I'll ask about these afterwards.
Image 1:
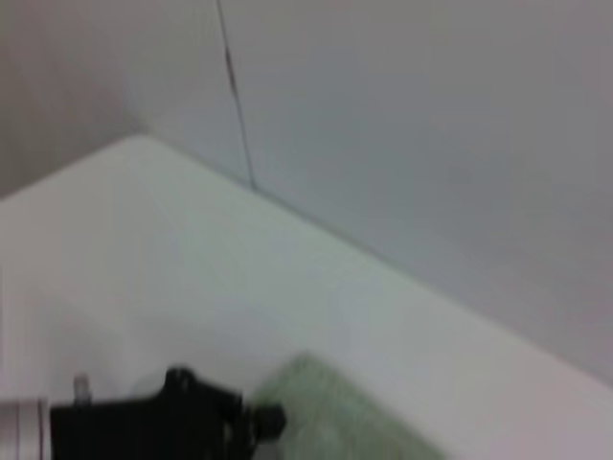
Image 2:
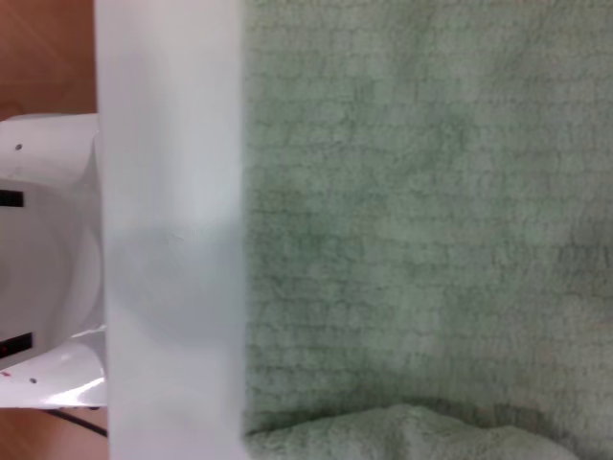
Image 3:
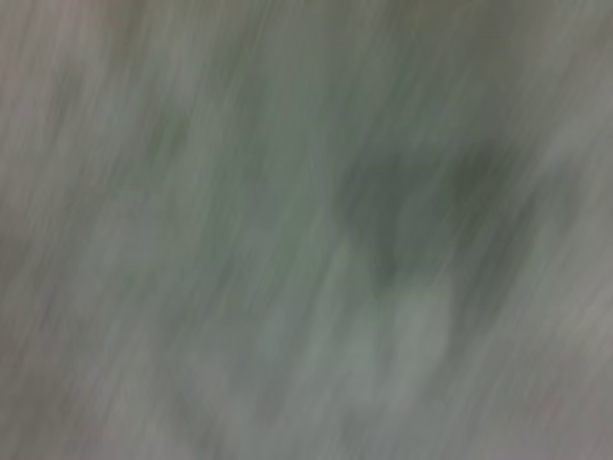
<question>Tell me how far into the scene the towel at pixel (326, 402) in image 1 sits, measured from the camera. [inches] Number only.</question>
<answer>16.2</answer>
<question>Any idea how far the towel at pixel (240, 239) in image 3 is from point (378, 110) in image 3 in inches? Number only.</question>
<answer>3.0</answer>
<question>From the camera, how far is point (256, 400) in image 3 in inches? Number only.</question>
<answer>9.2</answer>
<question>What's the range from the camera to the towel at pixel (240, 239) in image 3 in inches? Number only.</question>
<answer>9.0</answer>
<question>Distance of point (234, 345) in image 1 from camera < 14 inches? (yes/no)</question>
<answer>no</answer>
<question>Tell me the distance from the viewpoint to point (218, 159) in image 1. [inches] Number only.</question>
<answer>25.1</answer>
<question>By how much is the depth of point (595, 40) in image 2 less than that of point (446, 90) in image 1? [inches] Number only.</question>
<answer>6.7</answer>
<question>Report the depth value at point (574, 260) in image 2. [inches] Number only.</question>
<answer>8.3</answer>
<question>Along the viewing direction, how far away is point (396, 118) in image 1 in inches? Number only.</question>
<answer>16.6</answer>
